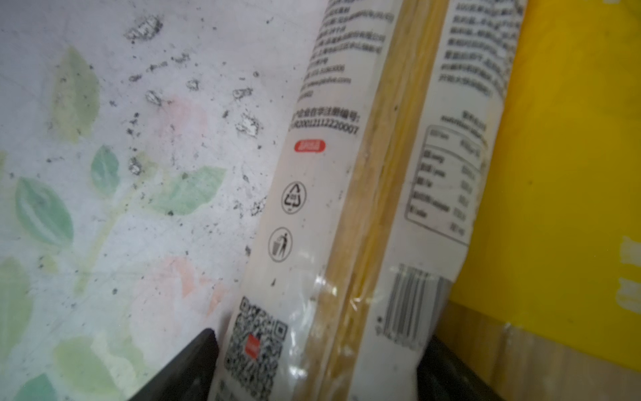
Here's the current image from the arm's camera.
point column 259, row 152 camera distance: 10.8cm.
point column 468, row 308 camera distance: 8.4cm.
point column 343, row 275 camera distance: 6.9cm.
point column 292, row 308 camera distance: 7.0cm.
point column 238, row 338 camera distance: 7.7cm.
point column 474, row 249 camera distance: 8.7cm.
